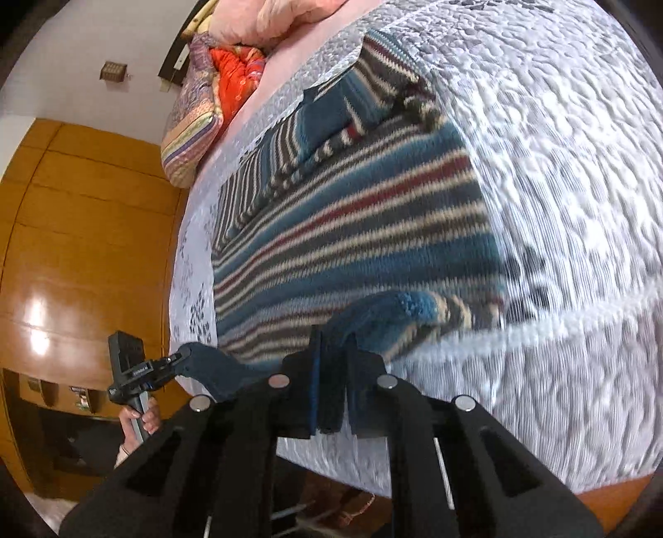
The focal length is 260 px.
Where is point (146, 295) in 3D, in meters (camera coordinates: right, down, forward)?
(-1.522, 0.185, 1.688)

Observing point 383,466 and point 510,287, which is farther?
point 383,466

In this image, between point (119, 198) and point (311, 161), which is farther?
point (119, 198)

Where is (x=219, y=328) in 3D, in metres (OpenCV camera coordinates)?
(-0.232, 0.115, 0.481)

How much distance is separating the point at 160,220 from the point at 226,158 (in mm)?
1684

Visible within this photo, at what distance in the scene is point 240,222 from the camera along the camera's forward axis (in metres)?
0.456

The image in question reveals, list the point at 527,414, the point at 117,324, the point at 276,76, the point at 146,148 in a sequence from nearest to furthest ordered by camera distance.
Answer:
the point at 527,414, the point at 276,76, the point at 117,324, the point at 146,148

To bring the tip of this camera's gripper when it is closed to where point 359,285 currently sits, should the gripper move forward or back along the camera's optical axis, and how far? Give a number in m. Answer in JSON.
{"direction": "forward", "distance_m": 0.109}

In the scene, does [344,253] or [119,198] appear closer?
[344,253]

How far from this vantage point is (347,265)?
25.2 cm

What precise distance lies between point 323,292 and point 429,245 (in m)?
0.127

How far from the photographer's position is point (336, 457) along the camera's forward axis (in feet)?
0.732

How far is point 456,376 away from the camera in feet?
0.541

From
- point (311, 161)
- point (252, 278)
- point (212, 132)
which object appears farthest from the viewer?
point (212, 132)

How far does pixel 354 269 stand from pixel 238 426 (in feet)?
0.641

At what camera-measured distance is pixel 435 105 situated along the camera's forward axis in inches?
7.47

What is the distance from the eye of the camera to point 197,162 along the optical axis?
917 mm

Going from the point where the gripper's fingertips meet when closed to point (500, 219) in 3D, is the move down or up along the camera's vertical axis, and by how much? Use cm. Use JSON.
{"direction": "up", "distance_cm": 7.6}

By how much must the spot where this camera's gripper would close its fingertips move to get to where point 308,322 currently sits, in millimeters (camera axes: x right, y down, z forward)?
(-28, 19, 155)

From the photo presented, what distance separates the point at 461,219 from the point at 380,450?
0.680ft

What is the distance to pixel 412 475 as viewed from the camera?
44mm

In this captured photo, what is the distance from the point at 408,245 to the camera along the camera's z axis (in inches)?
8.02

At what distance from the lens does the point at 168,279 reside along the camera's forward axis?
1.871 m

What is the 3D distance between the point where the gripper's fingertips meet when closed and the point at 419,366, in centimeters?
10.3

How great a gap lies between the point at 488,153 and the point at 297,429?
0.228 metres

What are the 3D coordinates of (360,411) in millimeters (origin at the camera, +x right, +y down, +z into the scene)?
(9, 45, 74)

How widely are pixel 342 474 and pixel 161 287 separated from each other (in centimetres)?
215.8
